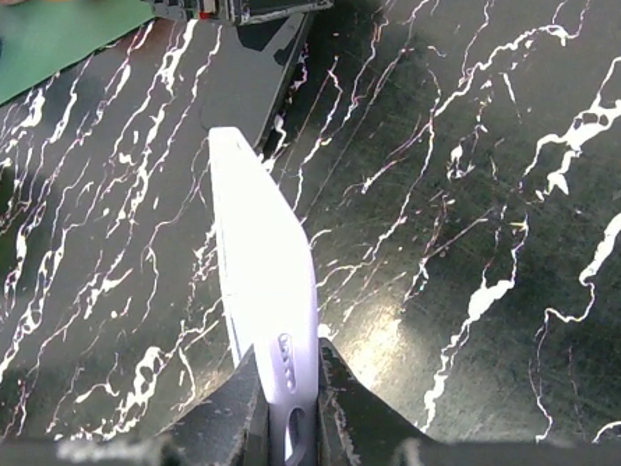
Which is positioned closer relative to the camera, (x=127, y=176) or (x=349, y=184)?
(x=349, y=184)

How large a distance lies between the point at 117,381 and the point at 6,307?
7.02 inches

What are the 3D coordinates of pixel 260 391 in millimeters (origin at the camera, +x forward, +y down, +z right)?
(101, 30, -9)

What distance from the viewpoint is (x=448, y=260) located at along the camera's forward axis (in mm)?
303

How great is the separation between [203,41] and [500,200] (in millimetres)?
276

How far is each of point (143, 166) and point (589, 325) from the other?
346 mm

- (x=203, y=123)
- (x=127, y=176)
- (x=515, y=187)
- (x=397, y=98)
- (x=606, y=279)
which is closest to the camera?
(x=606, y=279)

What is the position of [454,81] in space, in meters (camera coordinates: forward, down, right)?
(0.327, -0.088, 0.084)

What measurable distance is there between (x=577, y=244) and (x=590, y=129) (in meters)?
0.060

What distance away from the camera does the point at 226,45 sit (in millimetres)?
432

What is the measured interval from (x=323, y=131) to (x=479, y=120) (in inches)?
3.99

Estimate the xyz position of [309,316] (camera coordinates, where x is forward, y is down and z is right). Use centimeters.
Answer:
(9.4, 1.4, 0.0)

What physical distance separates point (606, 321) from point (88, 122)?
1.465 feet

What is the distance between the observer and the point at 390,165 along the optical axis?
335mm

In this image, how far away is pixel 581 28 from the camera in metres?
0.296

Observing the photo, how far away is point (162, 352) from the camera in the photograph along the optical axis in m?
0.395

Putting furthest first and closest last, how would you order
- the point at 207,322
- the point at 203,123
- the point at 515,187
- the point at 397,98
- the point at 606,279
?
1. the point at 203,123
2. the point at 207,322
3. the point at 397,98
4. the point at 515,187
5. the point at 606,279

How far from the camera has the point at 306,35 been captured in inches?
15.22

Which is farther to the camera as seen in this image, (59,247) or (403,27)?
(59,247)

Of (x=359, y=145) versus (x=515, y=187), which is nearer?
(x=515, y=187)

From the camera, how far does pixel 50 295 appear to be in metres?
0.478

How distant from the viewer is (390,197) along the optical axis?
12.99 inches

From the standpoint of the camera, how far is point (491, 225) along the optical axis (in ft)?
0.970
